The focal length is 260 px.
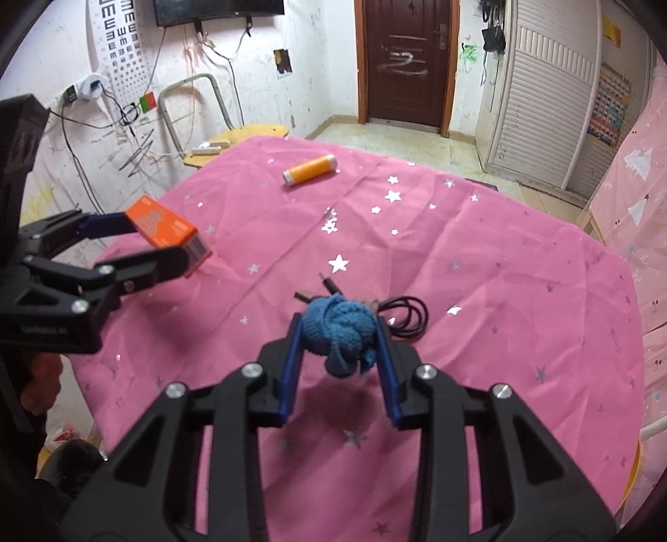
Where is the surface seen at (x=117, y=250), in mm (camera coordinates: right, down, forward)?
(-237, -13, 201)

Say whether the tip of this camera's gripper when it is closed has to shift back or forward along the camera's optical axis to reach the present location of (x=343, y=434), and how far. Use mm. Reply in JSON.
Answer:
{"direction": "back", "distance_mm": 21}

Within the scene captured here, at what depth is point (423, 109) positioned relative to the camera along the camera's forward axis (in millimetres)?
2018

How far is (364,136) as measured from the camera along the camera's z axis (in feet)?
6.781

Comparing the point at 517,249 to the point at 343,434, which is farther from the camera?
the point at 517,249

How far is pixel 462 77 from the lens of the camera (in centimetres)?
159.9

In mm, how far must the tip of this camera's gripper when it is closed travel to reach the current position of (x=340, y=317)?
24

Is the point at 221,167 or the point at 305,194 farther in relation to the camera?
the point at 221,167

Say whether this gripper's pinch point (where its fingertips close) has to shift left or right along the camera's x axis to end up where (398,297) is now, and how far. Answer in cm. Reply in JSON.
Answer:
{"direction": "right", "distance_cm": 3.4}

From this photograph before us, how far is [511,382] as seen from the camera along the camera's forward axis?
4.59 inches

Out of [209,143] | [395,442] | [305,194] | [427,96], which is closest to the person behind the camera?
[395,442]

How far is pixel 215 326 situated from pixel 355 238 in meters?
0.121

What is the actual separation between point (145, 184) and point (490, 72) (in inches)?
90.32

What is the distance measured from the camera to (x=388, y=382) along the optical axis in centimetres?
7.9

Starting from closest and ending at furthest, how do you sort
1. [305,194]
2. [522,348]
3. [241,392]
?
[241,392]
[522,348]
[305,194]

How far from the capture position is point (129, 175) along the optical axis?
0.675m

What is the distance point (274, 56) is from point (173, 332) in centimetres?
176.2

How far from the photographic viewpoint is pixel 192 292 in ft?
0.554

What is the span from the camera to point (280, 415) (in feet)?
0.214

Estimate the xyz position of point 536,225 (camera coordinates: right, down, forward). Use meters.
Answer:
(0.200, -0.038, 0.200)

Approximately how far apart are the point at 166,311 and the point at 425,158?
6.576ft

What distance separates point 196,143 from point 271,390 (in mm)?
1228

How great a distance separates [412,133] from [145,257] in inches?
97.46

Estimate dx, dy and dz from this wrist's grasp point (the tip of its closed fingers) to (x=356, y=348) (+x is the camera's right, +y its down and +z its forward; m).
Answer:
(0.006, -0.002, -0.029)

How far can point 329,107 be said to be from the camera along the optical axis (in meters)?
2.214

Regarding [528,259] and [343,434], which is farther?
[528,259]

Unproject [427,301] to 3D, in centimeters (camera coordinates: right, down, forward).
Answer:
(5.8, 2.5, 15.9)
